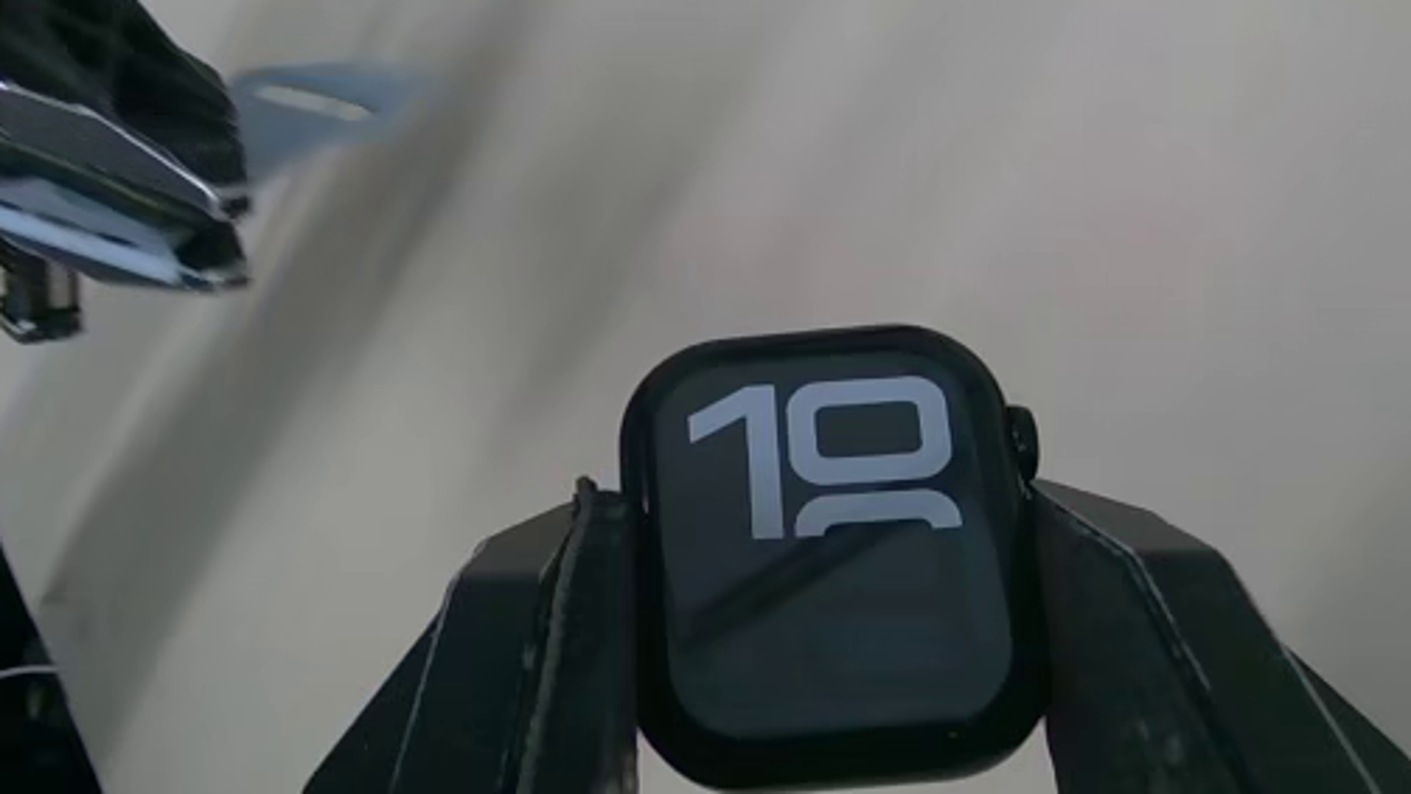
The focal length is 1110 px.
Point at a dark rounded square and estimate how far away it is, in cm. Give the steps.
Location: (828, 495)
Edge pixels: (817, 335), (848, 780)
Apparent size = √((848 - 817)² + (780 - 335)²) = 446 px
Actual size ≈ 3.9 cm
Depth = focal length · actual size / apparent size = 1110 · 3.9 / 446 = 9.7 cm
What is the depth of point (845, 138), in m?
0.217
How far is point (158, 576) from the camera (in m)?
0.320
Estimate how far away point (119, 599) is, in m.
0.329
